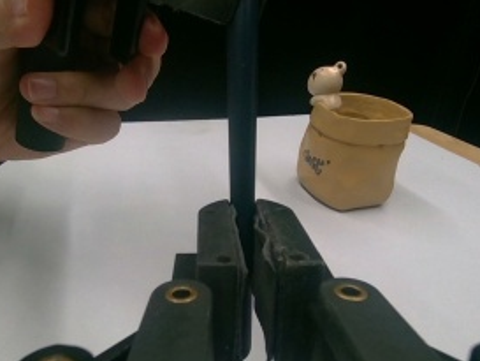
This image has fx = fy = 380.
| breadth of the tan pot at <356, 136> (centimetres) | 7.4 |
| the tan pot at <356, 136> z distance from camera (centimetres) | 27.7 |
